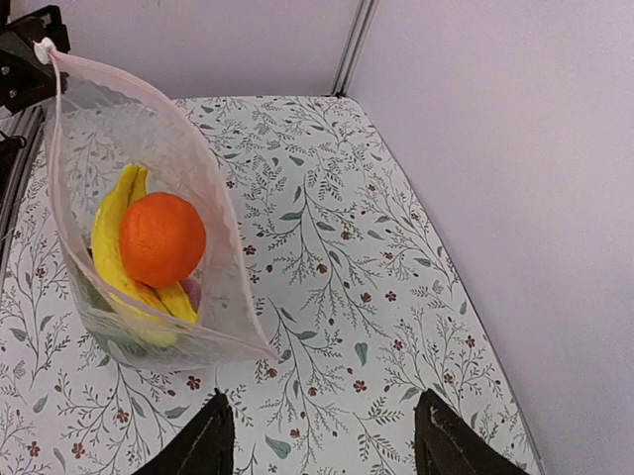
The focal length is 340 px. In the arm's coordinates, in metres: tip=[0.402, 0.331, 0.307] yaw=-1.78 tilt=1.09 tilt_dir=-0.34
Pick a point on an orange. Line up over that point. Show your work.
Orange: pixel (161, 233)
Going straight down, the gripper lands at: (258, 436)
Offset right in the image ≈ -0.091 m
Offset up in the image ≈ 0.122 m
Image right, in the arm's axes = (cos(yaw), sin(yaw)) = (cos(-1.78), sin(-1.78)) = (-0.208, -0.978)
Image up, in the arm's axes = (-sin(yaw), cos(yaw)) = (0.978, -0.208)
Move = offset right × image right + offset up × image up = -0.091 × (-0.208, -0.978) + 0.122 × (0.978, -0.208) = (0.138, 0.064) m
Target = tip + move = (0.402, 0.331) + (0.138, 0.064) = (0.540, 0.395) m
Distance to move = √(0.138² + 0.064²) = 0.152 m
Lined up already (within 0.02 m)? 0.152 ≥ 0.02, so no
